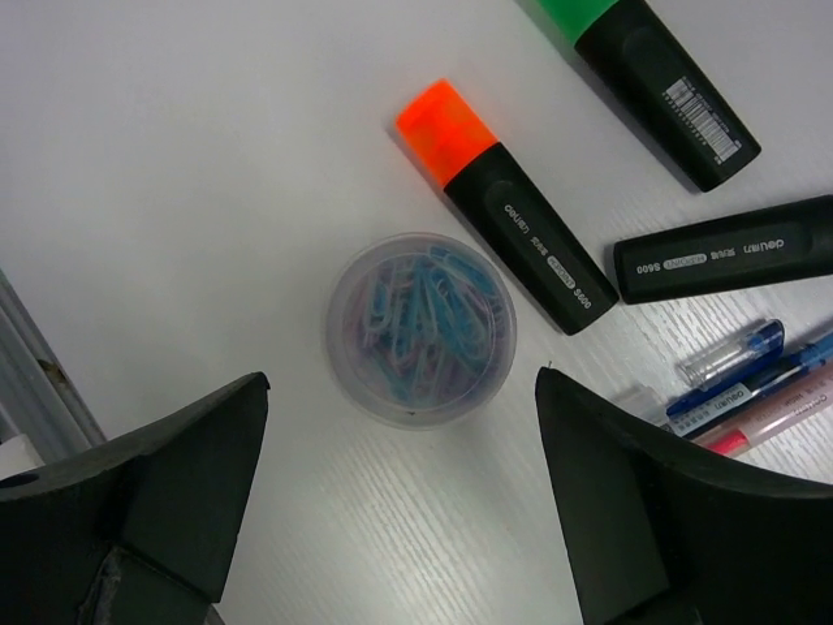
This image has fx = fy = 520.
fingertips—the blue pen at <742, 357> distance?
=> 0.130 m
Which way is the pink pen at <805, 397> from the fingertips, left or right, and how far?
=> right: 0.146 m
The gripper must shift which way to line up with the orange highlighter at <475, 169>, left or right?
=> right
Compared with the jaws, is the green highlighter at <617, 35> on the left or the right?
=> right
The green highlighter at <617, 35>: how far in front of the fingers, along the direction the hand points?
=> 0.109 m
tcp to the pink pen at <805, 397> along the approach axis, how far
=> 0.014 m
